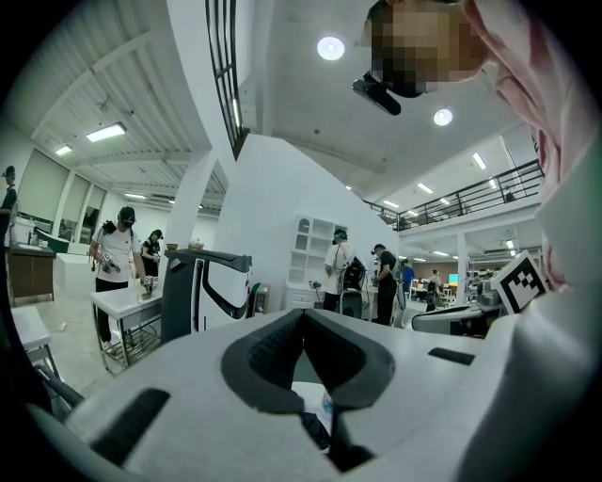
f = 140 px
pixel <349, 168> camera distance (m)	6.40
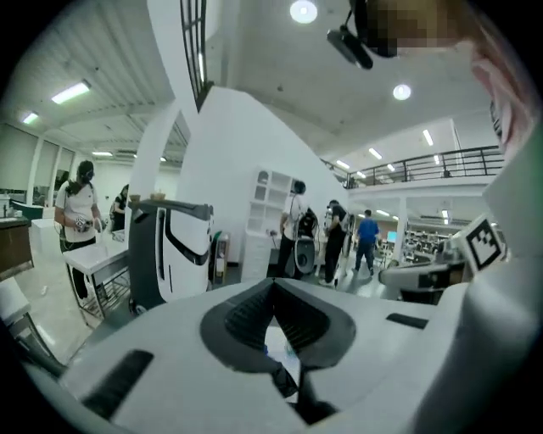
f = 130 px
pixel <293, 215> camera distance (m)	1.73
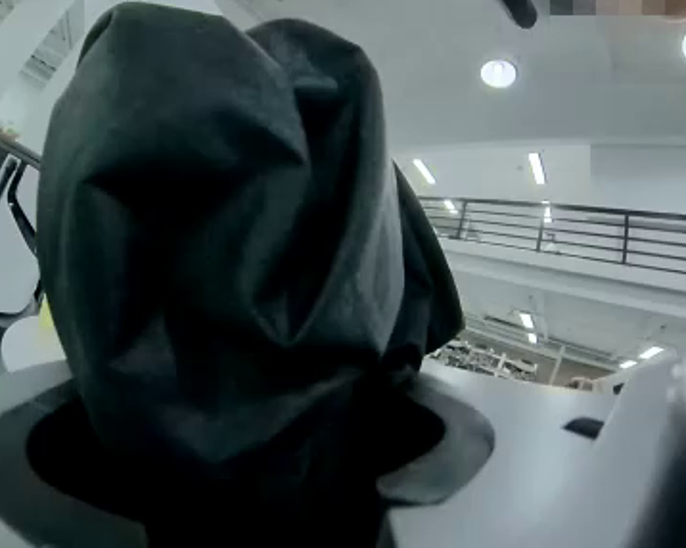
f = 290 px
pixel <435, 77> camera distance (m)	5.35
